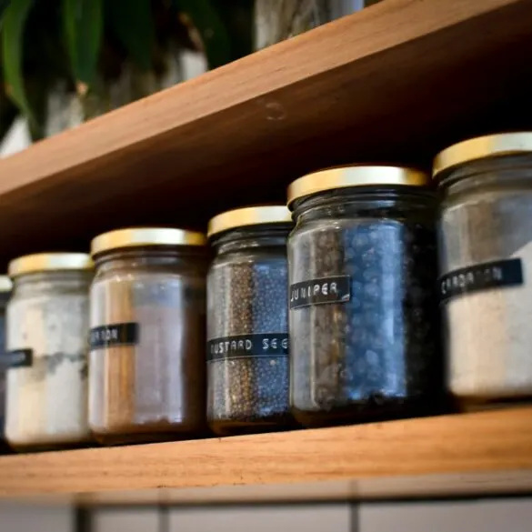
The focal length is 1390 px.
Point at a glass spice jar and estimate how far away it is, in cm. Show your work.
Pixel: (363, 296)
Endpoints: (363, 166), (363, 419)
Apparent size = 419 - 166 = 253 px
Actual size: about 11.6 cm
Depth = focal length * actual size / apparent size = 1390 * 11.6 / 253 = 63.7 cm
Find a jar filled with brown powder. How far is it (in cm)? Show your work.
Pixel: (147, 336)
Endpoints: (144, 439), (151, 228)
Apparent size = sqrt((151 - 144)^2 + (439 - 228)^2) = 211 px
Actual size: about 11.1 cm
Depth = focal length * actual size / apparent size = 1390 * 11.1 / 211 = 73.1 cm
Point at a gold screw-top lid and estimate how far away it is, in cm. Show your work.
Pixel: (354, 180)
Endpoints: (288, 187), (425, 173)
Apparent size = sqrt((425 - 288)^2 + (187 - 173)^2) = 138 px
Actual size: about 6.5 cm
Depth = focal length * actual size / apparent size = 1390 * 6.5 / 138 = 65.5 cm
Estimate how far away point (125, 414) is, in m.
0.72
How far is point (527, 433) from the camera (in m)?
0.54
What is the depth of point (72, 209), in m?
0.82
